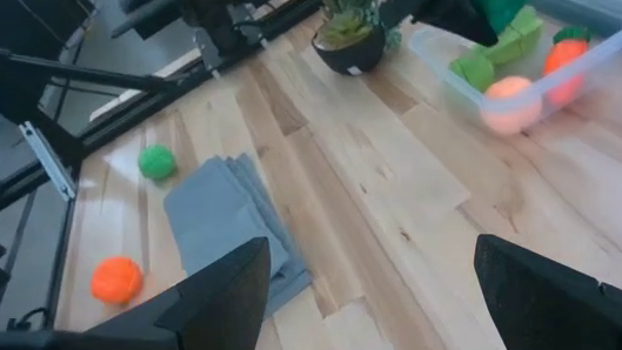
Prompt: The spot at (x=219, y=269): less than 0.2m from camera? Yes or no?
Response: yes

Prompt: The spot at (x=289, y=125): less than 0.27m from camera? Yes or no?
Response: no

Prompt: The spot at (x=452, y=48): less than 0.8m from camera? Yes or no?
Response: yes

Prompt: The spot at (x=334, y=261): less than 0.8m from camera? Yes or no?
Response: yes

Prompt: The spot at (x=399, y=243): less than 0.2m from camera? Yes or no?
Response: no

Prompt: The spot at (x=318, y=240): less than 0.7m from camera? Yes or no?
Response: yes

